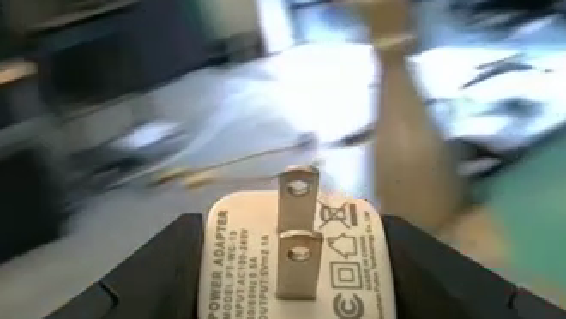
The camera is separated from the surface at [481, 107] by 312.8 centimetres.
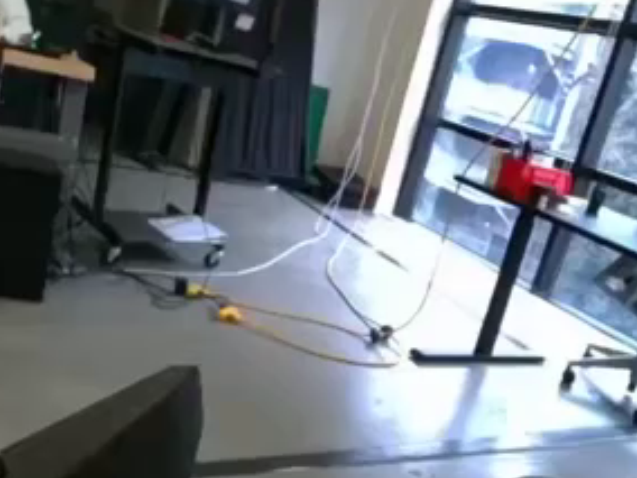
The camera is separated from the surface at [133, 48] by 322.0 centimetres.
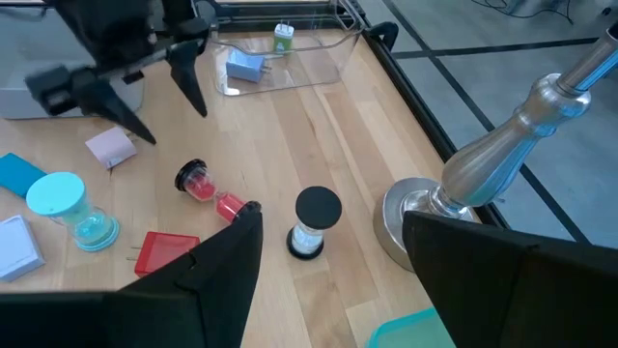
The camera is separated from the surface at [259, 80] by 53.5 centimetres.
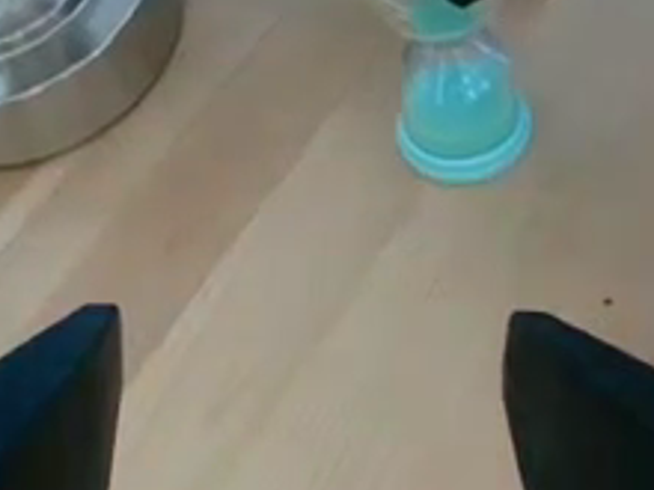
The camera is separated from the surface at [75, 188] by 35.9 centimetres.
